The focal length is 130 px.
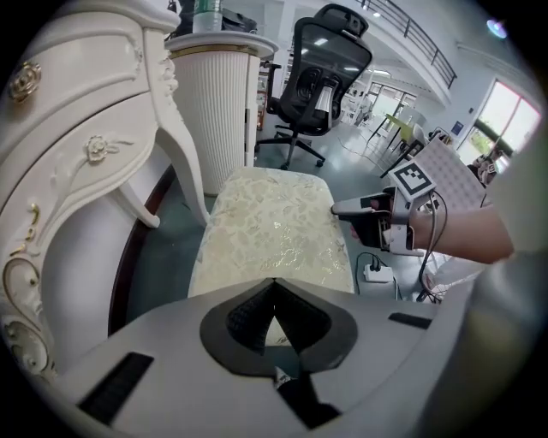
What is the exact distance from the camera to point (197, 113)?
0.37m

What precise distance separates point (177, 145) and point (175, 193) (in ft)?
2.15

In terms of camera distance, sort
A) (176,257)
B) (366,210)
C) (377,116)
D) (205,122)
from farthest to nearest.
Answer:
(377,116) → (176,257) → (205,122) → (366,210)

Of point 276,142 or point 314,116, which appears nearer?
point 314,116

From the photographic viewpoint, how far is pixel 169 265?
0.52m

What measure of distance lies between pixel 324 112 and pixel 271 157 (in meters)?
0.56

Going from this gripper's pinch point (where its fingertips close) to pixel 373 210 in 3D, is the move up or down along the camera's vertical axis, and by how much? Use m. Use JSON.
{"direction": "up", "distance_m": 0.068}

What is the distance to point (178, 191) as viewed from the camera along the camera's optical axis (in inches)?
29.60

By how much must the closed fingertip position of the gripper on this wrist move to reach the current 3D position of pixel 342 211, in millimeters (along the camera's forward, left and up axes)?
(121, -126, 66)

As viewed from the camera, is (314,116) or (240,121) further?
(314,116)

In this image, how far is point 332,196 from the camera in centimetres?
92.6

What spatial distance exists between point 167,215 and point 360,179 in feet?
5.43

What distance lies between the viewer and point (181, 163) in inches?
11.23

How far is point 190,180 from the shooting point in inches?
13.22

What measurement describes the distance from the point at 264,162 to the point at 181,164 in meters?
0.82

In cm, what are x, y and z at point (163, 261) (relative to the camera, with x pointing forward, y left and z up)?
(52.0, 54.6, -21.5)

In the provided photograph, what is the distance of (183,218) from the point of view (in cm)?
65.6

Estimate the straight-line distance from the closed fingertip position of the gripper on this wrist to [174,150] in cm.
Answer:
35.2

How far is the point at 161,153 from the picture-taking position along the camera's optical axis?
0.62m

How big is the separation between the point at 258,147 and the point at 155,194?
2.949 feet

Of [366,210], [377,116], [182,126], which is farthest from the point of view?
[377,116]

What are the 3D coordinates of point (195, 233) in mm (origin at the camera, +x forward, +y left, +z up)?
(626, 404, -77)

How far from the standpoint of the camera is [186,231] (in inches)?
24.47

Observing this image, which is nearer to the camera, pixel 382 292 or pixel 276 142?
pixel 382 292

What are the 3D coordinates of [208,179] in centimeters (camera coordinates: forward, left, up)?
(63.7, 34.0, 21.1)

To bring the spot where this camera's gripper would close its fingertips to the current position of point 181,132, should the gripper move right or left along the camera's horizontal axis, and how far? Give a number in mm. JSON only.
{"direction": "left", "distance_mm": 219}

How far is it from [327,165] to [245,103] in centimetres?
99.6
